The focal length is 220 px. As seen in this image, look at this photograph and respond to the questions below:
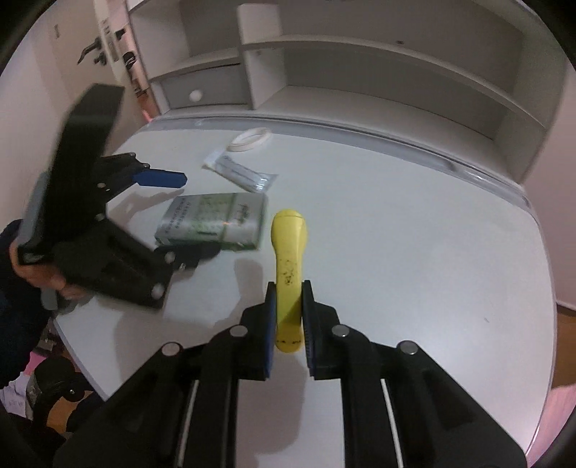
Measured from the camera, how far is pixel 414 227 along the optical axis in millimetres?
179

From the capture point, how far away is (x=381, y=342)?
0.13 metres

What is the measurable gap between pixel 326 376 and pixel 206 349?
0.04 meters

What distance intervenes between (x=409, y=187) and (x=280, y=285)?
0.592 ft

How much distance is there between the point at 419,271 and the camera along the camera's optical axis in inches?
6.13

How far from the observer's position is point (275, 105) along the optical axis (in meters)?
0.33

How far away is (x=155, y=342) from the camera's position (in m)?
0.14

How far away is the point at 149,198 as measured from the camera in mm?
231

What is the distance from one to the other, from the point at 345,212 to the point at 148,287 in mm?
167

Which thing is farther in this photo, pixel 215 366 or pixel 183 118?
pixel 183 118

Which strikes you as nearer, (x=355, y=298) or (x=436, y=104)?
(x=355, y=298)

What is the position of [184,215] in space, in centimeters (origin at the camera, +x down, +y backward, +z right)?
(-2.0, -19.0, -9.6)

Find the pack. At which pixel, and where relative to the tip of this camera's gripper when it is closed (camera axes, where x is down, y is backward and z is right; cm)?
(216, 220), offset (-5.0, -5.3, -6.2)

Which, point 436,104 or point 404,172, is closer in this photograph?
point 404,172

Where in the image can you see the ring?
(250, 139)

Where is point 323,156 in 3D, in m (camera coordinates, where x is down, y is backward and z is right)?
(-0.092, -0.241, 0.041)

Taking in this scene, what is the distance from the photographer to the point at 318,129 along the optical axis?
277 millimetres

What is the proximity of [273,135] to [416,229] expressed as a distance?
21.0cm

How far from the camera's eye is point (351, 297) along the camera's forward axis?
0.15 meters
